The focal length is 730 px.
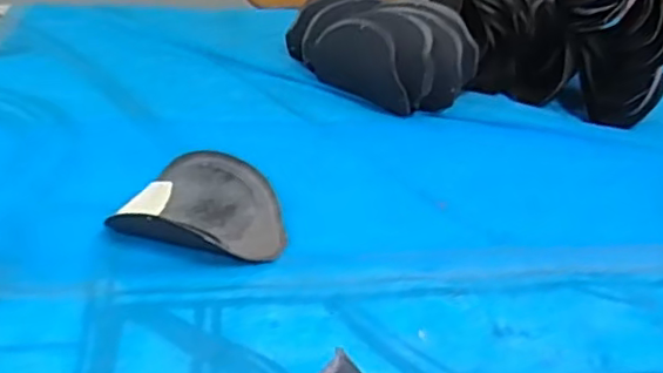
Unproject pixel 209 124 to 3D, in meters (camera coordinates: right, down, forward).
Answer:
(-0.131, -0.066, 0.808)

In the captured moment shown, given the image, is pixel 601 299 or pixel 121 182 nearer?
pixel 601 299

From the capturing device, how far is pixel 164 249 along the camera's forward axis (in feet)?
2.012

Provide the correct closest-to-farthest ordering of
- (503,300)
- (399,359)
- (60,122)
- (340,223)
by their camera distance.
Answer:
1. (399,359)
2. (503,300)
3. (340,223)
4. (60,122)

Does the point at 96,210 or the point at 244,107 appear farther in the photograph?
the point at 244,107

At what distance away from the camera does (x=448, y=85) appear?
84.6 cm

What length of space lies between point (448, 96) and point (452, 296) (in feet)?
1.120

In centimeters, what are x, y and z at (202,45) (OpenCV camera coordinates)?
(-18.3, -20.2, 107.5)

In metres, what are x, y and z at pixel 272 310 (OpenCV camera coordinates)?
(-0.043, 0.094, 0.550)

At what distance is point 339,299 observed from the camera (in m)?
0.564

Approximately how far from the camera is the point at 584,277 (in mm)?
602

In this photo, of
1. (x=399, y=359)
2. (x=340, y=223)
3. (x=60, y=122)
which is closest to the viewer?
(x=399, y=359)

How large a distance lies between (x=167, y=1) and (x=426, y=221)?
2.173 metres

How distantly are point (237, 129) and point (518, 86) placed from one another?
40.4cm

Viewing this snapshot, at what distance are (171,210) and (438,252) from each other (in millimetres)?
235

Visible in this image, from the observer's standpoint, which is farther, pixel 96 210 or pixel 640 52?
pixel 640 52

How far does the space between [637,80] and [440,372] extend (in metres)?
0.533

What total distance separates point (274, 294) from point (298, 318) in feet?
0.120

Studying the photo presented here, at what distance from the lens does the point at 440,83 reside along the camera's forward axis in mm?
840

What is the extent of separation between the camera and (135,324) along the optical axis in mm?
529

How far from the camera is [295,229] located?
2.113 feet

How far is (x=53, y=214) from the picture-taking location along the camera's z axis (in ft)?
2.145

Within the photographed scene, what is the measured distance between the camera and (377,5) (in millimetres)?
951
